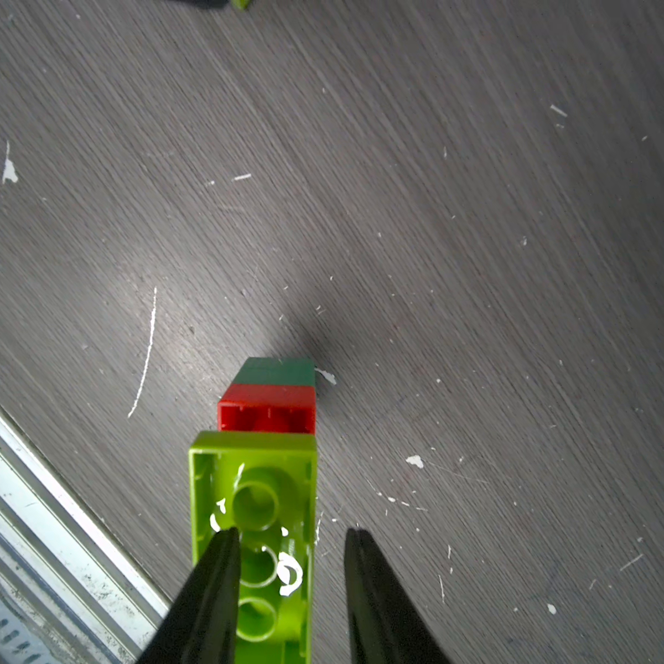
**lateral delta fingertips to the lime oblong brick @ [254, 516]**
Left 1.2 centimeters.

